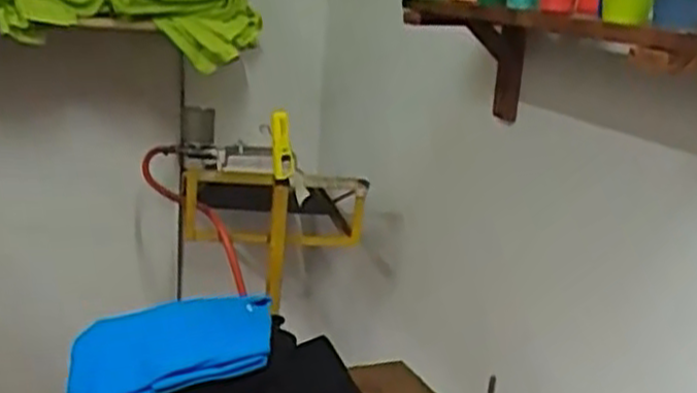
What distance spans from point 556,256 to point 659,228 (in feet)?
0.662

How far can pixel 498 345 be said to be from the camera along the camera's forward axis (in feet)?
4.493

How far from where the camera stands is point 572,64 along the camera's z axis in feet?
4.504

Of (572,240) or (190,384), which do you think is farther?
(572,240)

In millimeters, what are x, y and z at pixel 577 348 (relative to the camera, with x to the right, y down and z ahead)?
(392, 259, 1375)

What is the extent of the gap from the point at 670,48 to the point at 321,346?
71.9cm

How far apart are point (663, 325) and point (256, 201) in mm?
1061

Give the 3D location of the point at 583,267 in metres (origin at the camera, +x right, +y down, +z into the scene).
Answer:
(0.388, 0.118, 1.338)

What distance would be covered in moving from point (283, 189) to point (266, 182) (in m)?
0.105

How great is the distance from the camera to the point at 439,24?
1.490 m

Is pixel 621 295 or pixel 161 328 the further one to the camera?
pixel 621 295

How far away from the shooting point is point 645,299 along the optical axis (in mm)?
1299

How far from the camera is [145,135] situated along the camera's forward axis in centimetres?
239.5

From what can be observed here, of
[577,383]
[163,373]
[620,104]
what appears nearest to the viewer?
[163,373]

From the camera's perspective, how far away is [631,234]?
1.233 metres

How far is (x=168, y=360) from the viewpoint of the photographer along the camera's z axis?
1089mm

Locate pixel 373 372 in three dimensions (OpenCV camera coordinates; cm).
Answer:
(4.5, 31.8, 146.9)

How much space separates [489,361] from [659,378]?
0.914ft

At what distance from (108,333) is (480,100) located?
814mm

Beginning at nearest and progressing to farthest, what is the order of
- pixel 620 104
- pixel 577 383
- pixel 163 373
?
pixel 163 373 < pixel 620 104 < pixel 577 383

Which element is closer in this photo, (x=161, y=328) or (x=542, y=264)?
(x=161, y=328)

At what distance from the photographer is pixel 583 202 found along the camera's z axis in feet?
4.312

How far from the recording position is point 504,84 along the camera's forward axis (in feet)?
5.133
